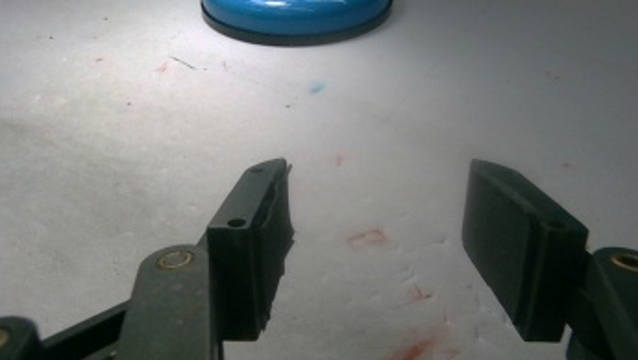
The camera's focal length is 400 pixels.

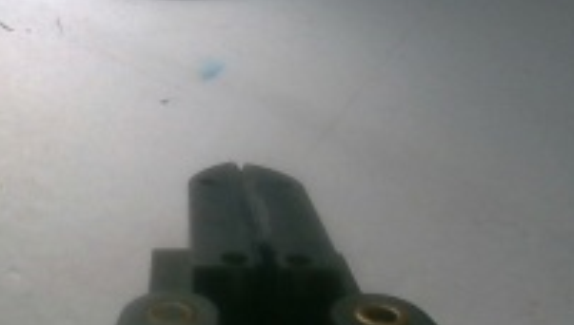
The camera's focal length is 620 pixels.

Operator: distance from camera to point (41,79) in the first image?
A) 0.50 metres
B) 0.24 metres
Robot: B) 0.24 metres
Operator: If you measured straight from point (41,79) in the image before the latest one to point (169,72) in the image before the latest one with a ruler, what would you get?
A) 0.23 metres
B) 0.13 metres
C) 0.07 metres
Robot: C) 0.07 metres
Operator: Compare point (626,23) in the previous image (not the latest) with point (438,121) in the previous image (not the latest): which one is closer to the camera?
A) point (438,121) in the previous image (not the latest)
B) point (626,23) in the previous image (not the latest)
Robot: A) point (438,121) in the previous image (not the latest)
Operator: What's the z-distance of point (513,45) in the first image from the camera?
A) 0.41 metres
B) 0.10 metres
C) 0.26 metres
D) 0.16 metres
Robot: C) 0.26 metres
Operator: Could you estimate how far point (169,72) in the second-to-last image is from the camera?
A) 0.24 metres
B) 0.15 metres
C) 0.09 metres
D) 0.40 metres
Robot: A) 0.24 metres
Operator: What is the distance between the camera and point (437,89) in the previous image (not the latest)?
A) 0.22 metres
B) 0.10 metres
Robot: A) 0.22 metres
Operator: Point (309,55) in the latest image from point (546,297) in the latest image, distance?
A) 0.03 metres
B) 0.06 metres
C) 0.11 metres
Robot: C) 0.11 metres
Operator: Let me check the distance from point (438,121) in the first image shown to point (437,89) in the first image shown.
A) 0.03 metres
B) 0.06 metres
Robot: A) 0.03 metres
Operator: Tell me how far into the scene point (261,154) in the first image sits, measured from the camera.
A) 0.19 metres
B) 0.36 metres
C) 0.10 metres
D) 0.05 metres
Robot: A) 0.19 metres
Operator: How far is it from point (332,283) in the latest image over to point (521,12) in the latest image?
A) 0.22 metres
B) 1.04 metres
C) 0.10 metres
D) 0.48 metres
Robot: A) 0.22 metres
